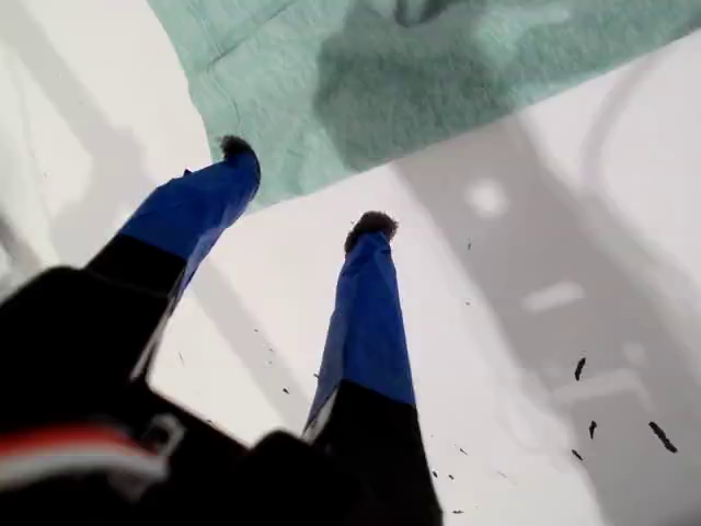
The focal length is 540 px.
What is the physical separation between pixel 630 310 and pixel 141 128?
0.231m

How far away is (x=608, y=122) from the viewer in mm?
165

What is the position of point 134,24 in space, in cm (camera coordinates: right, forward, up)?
(-9.1, 23.3, 10.2)

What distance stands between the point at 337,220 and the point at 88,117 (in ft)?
0.491

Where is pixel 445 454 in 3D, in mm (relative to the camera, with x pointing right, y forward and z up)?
(50, 275, -97)

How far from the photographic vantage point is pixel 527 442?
0.246 meters

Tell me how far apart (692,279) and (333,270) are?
0.141m

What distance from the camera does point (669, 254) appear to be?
0.175 m

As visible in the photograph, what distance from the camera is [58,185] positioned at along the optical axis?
1.071ft

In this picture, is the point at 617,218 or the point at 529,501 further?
the point at 529,501

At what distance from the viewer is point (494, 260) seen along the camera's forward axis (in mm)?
207

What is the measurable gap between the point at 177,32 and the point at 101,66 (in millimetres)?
58

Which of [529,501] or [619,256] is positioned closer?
[619,256]

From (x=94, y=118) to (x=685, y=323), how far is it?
28.0 centimetres

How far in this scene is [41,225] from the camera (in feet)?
1.173

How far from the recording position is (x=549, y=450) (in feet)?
0.796

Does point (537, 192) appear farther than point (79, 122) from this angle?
No

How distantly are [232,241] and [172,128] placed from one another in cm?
6.1

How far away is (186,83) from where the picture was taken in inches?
9.26

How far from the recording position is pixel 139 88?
0.826 ft

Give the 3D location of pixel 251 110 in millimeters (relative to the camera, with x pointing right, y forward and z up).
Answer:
(-39, 219, 62)
